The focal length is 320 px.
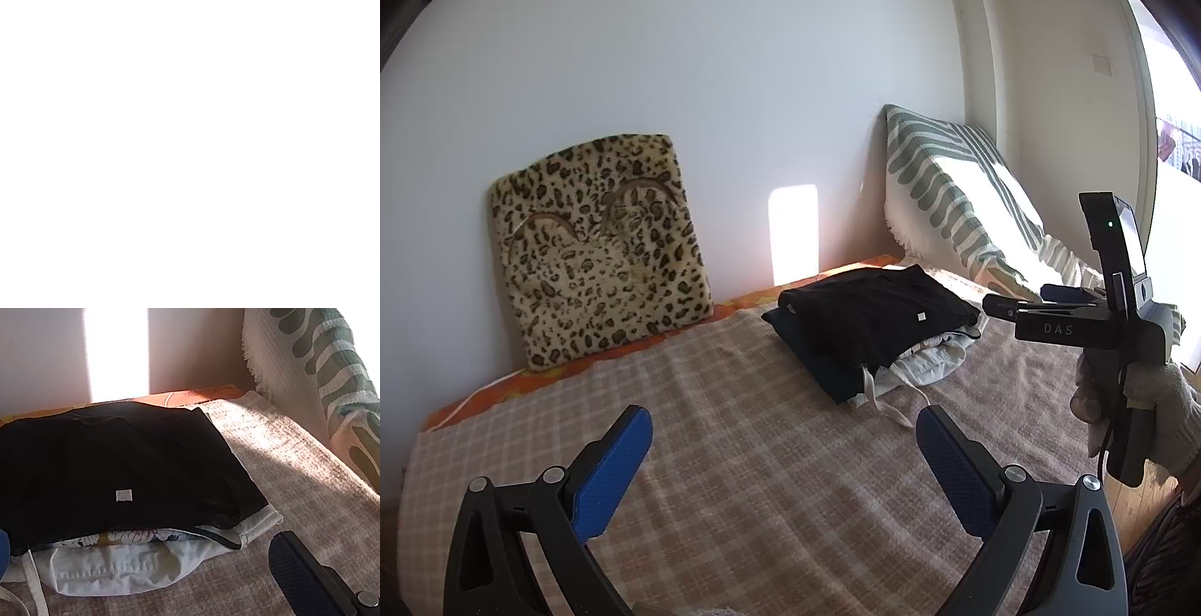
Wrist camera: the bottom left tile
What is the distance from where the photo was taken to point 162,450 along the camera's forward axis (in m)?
0.296

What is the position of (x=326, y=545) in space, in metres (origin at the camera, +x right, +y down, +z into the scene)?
(0.143, 0.087, 0.300)

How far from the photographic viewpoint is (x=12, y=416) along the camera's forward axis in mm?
485

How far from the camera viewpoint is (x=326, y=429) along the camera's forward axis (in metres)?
0.505

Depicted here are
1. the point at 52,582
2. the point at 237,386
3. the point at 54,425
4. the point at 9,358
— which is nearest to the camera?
the point at 52,582

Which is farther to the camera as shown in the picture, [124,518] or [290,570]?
[124,518]

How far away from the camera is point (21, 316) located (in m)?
0.478

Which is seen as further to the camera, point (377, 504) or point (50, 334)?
point (50, 334)

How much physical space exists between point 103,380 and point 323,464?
1.482 feet

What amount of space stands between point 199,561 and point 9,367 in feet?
1.686

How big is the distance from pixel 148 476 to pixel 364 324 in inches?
19.97

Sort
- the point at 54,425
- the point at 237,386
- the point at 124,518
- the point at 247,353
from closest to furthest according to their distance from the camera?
the point at 124,518
the point at 54,425
the point at 247,353
the point at 237,386

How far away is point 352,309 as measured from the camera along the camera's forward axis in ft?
1.606

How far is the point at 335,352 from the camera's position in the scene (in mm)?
463

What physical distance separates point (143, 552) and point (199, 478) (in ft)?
0.262

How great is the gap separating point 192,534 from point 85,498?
0.094 metres

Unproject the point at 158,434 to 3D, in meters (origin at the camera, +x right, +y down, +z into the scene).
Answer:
(-0.031, -0.027, 0.312)

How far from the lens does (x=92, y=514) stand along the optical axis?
24.2 cm

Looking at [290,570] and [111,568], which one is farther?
[111,568]

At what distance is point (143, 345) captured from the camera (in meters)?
0.609

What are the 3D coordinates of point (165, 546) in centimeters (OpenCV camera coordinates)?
(-1.9, 7.1, 25.8)

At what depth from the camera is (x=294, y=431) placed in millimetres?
472

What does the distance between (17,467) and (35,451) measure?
0.025 meters
